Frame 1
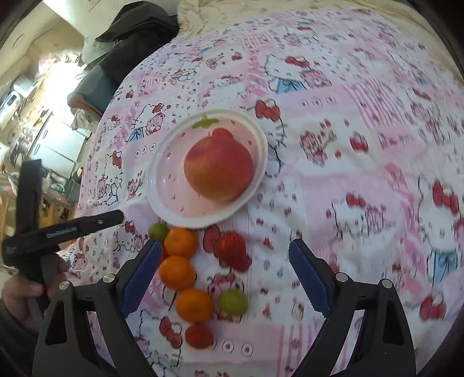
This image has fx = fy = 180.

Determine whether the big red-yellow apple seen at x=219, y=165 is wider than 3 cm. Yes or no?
Yes
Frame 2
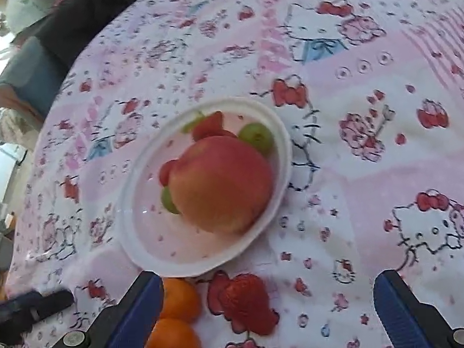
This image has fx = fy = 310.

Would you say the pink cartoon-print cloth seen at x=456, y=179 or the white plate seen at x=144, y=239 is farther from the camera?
That's the white plate.
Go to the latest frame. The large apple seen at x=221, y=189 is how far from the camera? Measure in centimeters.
22.9 cm from the camera.
